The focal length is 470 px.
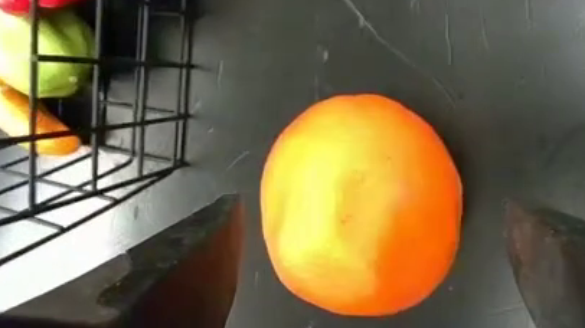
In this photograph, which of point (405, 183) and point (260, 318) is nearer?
point (405, 183)

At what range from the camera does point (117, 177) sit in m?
0.268

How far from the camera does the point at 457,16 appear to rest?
0.568 feet

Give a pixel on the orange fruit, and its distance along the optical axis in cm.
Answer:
(362, 203), 12.6 cm

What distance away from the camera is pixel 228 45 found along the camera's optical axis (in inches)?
8.80

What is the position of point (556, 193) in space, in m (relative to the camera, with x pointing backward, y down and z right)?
(-0.165, 0.011, 0.098)

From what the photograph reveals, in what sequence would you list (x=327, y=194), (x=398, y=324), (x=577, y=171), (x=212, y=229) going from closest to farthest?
(x=212, y=229), (x=327, y=194), (x=577, y=171), (x=398, y=324)

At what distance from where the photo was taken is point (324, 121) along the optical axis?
0.142 m

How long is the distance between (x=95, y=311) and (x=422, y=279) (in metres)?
0.100

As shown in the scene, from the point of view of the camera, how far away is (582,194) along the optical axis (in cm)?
16.1

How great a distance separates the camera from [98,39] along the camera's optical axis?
7.79 inches

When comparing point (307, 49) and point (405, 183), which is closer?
point (405, 183)

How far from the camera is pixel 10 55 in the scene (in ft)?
0.720

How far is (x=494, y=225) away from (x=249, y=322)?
129 mm

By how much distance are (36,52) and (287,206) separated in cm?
11.2

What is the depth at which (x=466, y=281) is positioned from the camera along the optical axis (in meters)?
0.186

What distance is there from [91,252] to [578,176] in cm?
25.8

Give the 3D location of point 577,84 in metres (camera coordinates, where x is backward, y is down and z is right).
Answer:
(-0.157, -0.029, 0.102)
